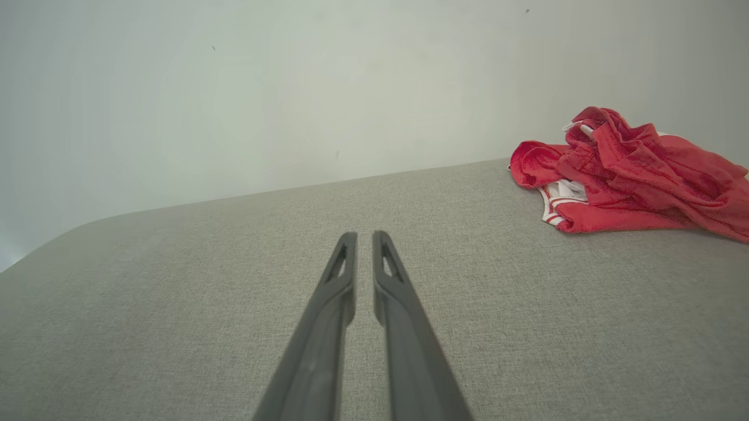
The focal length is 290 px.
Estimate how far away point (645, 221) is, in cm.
25.8
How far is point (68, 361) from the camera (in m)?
0.242
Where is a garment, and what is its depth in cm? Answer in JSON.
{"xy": [626, 175], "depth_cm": 24.9}
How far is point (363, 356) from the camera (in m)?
0.202
